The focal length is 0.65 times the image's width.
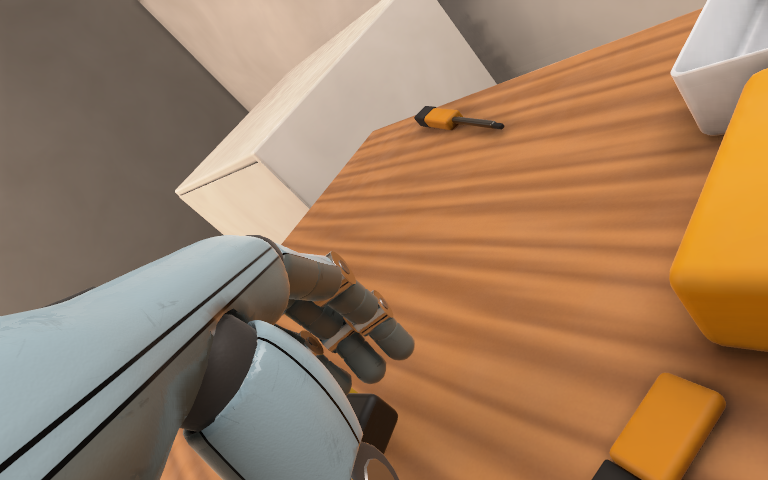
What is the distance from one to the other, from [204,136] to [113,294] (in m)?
3.38

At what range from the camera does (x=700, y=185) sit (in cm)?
31.7

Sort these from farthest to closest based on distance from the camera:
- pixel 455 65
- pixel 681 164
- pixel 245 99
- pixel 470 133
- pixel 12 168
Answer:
1. pixel 245 99
2. pixel 12 168
3. pixel 455 65
4. pixel 470 133
5. pixel 681 164

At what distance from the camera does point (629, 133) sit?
404 millimetres

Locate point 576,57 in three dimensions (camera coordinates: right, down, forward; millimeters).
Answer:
(216, -205, 566)

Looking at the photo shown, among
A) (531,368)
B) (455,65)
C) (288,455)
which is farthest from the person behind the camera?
(455,65)

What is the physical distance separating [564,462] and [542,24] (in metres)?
1.62

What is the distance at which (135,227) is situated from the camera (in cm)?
299.2

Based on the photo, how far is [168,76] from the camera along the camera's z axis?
3.10 m

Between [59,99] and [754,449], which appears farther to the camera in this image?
[59,99]

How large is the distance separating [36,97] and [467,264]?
3.13 meters

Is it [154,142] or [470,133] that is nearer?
[470,133]

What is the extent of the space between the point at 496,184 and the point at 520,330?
194mm

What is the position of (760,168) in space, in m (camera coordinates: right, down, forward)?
(0.168, -0.032, 0.226)

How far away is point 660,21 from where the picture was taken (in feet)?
4.56

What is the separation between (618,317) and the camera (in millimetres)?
291

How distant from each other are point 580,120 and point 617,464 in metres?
0.33

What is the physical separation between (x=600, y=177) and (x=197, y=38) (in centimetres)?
309.1

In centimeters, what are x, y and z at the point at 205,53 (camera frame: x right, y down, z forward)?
(-108.4, -113.3, 306.2)

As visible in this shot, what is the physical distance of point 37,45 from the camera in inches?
108.03

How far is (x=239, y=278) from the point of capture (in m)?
0.12

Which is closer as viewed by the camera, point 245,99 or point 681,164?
point 681,164

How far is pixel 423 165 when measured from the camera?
25.76 inches
